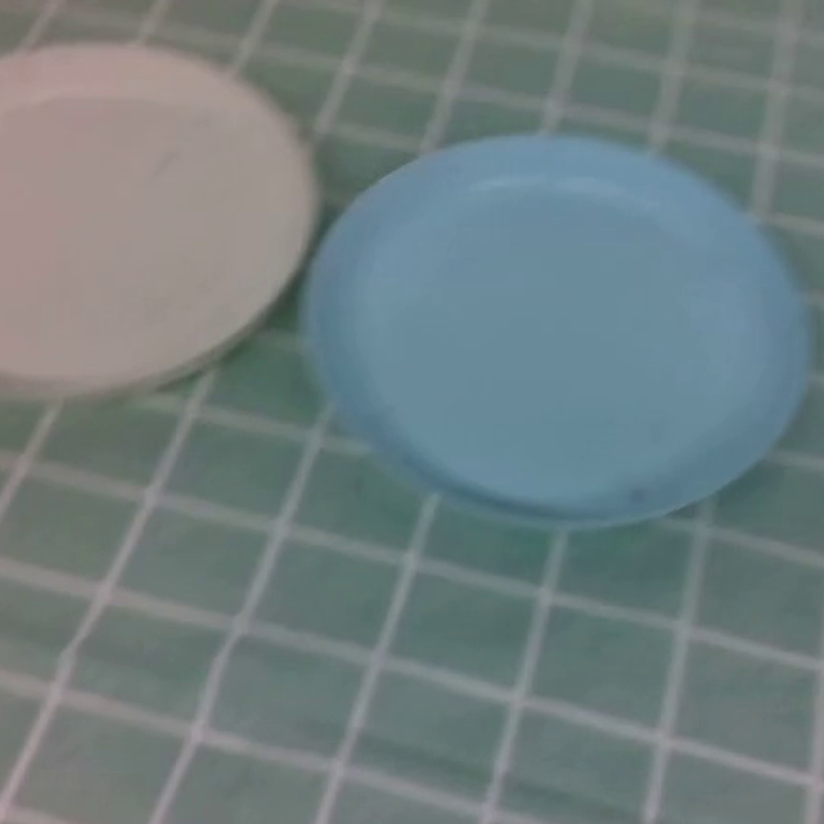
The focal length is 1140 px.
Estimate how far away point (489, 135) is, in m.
0.51
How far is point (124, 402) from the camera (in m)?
0.43
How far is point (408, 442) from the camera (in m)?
0.42
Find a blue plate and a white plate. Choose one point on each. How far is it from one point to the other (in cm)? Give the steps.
Blue plate: pixel (557, 324), depth ~ 45.6 cm
White plate: pixel (91, 207), depth ~ 46.9 cm
Offset in the image plane ~ 19.5 cm
Depth offset = 46.9 - 45.6 = 1.3 cm
Total distance = sqrt(offset in the image plane**2 + depth offset**2) = sqrt(19.5**2 + 1.3**2) = 19.5 cm
